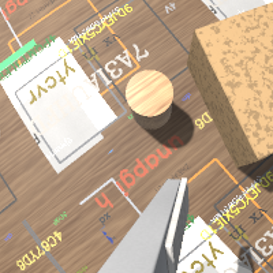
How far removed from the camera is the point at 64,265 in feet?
0.847

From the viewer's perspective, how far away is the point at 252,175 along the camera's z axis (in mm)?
259

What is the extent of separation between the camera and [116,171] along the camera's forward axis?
0.266 meters

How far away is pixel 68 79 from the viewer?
0.279 meters

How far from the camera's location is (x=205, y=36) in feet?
0.688

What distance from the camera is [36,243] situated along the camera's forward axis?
0.262 metres

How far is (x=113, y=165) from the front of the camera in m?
0.267

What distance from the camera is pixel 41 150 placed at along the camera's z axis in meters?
0.272
